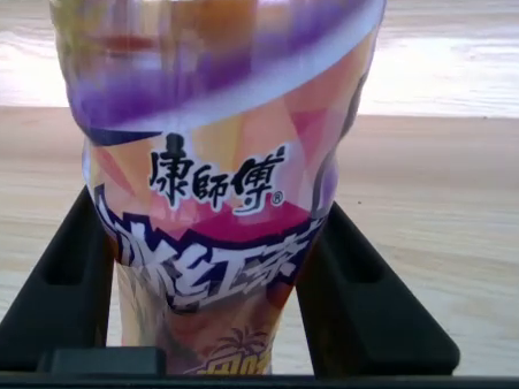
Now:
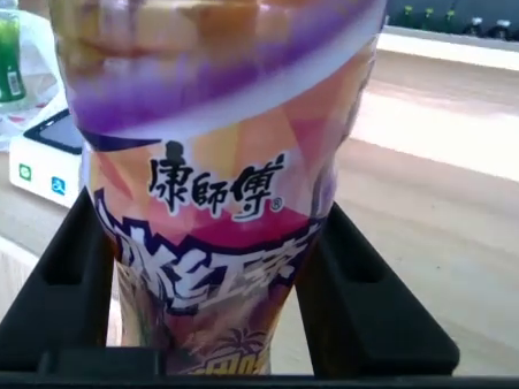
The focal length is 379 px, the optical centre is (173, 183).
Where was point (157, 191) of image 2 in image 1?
moved
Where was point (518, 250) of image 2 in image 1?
[498, 250]
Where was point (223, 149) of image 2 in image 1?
moved
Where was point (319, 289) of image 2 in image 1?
on the gripper
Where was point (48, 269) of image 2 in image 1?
on the gripper
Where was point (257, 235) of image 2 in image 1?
on the gripper
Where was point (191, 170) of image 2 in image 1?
moved
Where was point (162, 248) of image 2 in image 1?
on the gripper
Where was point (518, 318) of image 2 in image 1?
out of view
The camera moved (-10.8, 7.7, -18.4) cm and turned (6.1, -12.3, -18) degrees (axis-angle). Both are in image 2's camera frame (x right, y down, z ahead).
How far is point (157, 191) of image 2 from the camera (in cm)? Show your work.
In image 1: it moved, so can't triangulate
Depth ≈ 7.2 cm
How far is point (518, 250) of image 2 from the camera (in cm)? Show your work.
In image 1: (498, 250)
Lens distortion: small
Corrected for the turn = (498, 250) rotated by (-6.1, 12.3, 18) degrees = (635, 459)
Shift in y = 459 − 250 = 209 px
Pixels from centre = 459 − 183 = 276 px
Depth = (focal length × move down − pixels from centre × move ahead) ÷ shift = (379 × 7.7 − 276 × (-18.4)) ÷ 209 = (2918.3 − (-5078.4)) ÷ 209 = 7996.7 ÷ 209 = 38.3 cm
